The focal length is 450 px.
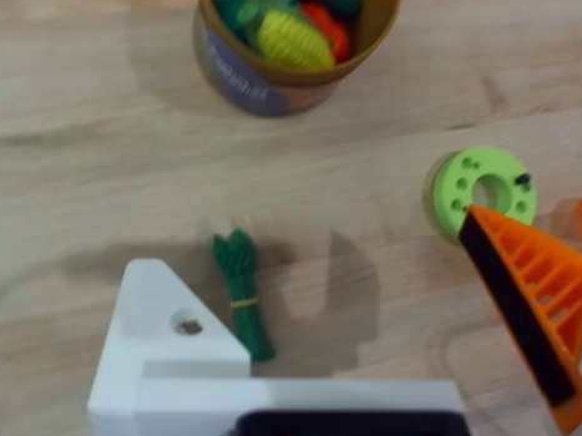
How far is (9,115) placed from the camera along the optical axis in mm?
286

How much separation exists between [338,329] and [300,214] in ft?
0.27

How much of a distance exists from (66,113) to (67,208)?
0.07 meters

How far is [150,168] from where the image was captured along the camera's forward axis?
301 mm

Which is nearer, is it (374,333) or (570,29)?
(374,333)

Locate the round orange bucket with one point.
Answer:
(282, 65)

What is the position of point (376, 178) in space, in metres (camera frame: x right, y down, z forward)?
(0.063, -0.029, 0.344)

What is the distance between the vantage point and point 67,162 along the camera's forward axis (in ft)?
0.94

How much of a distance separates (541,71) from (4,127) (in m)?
0.43

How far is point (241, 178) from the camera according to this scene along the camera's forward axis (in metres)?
0.32

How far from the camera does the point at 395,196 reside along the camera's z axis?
0.34 metres

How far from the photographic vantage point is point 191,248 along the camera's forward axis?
29.4 cm

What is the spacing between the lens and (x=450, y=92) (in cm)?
38.2

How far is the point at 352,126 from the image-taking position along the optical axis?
1.150ft

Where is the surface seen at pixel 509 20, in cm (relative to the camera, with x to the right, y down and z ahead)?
(18.8, -17.2, 41.8)

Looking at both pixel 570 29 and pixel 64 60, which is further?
pixel 570 29

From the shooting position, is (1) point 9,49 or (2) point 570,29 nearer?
(1) point 9,49

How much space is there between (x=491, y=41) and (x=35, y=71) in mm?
365
